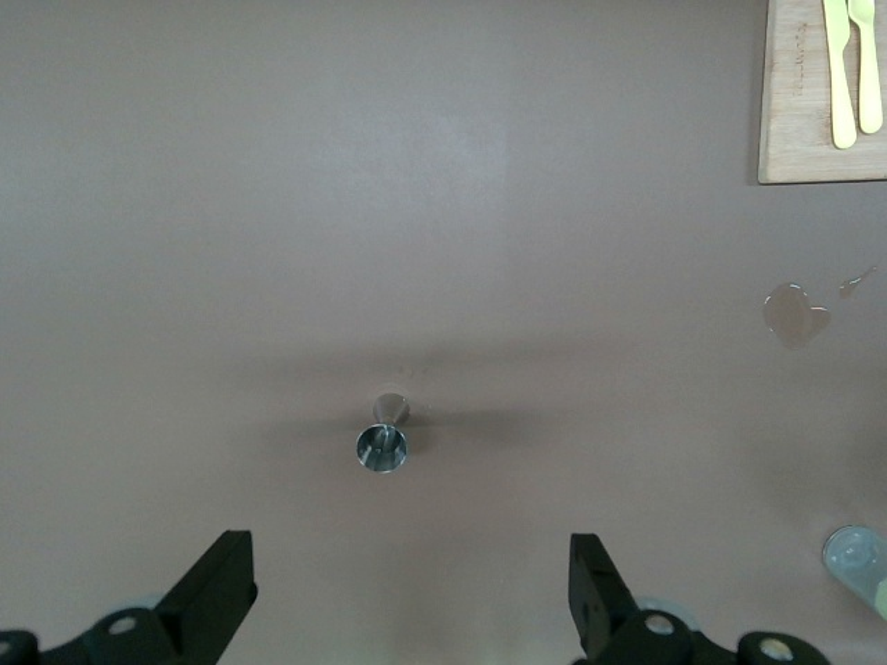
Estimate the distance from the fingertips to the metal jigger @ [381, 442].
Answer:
35.4 cm.
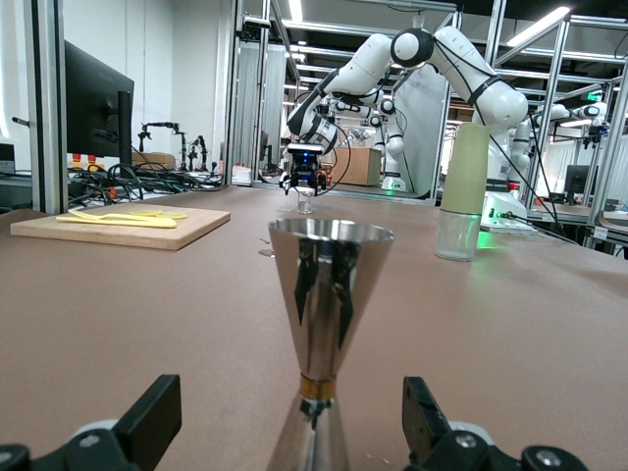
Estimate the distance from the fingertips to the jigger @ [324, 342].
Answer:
3.7 cm.
